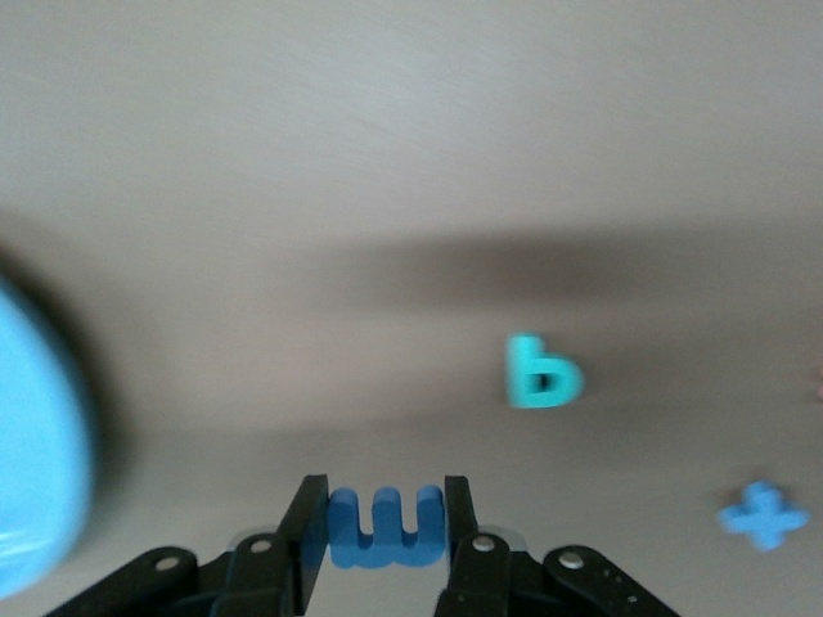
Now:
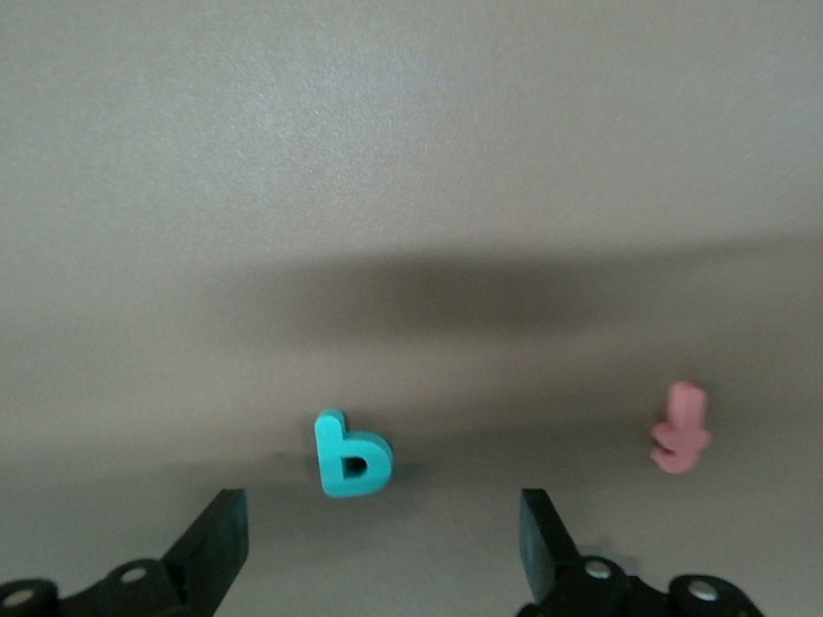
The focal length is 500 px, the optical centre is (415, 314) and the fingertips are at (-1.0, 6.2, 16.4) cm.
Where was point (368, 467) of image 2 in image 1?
[562, 381]
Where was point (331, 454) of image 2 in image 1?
[527, 370]
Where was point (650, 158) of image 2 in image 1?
out of view
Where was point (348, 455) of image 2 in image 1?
[542, 372]
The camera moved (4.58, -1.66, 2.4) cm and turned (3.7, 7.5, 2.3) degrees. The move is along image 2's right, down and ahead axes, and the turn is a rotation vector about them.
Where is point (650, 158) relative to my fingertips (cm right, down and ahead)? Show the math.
Match in image 1: out of view, so can't triangulate
Estimated depth ~ 16.5 cm
Right of the camera = (x - centre x) * depth / focal length = (650 - 415) * 16.5 / 500 = 7.8 cm
Down from the camera = (y - centre y) * depth / focal length = (158 - 314) * 16.5 / 500 = -5.1 cm
From the fingertips = (right, down, depth) - fingertips = (7.8, -5.1, 16.5) - (-1.0, 6.2, 16.4) = (8.8, -11.3, 0.1) cm
Between the fingers? no
